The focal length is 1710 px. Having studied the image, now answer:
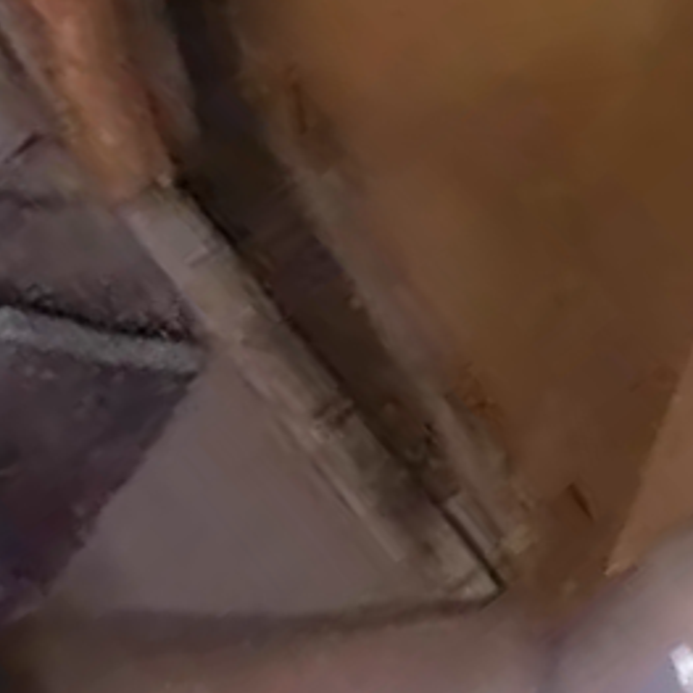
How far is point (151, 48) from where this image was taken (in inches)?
57.65

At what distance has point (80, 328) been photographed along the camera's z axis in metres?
1.527

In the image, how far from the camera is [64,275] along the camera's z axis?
4.977 feet

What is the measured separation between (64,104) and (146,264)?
15.7 cm

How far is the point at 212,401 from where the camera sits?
5.006 ft

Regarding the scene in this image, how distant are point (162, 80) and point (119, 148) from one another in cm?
7.8

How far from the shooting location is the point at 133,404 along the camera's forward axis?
1.534 meters

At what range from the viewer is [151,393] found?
1532 mm

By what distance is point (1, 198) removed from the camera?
5.240 feet

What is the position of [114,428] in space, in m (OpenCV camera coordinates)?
(-0.202, 0.070, 1.541)

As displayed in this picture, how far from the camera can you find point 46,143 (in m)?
1.564

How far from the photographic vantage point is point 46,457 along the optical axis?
1543 millimetres

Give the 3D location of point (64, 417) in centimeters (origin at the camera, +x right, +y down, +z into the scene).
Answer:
(-24.5, 6.0, 153.9)

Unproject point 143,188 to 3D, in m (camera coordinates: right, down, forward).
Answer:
(-0.179, -0.141, 1.531)
